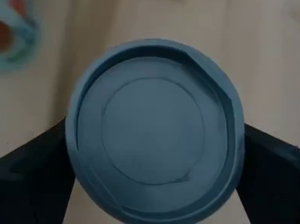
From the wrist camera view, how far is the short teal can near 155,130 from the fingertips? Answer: 0.019 metres
